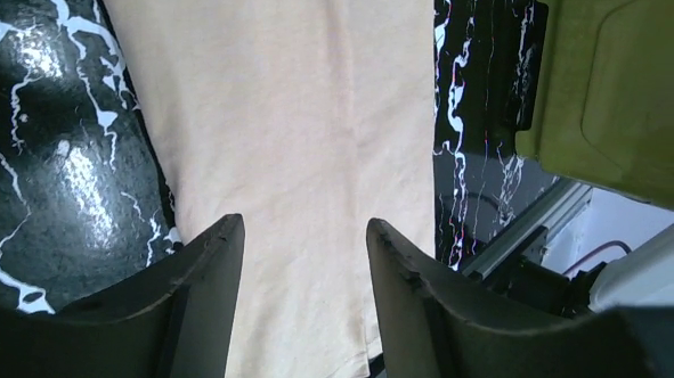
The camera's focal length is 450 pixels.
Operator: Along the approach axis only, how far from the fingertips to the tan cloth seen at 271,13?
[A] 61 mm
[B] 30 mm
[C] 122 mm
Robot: [C]
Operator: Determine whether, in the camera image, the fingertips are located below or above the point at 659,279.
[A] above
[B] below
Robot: [A]
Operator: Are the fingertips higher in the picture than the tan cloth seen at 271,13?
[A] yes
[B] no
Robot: [B]
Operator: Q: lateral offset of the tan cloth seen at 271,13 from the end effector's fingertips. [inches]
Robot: 0.7 in left
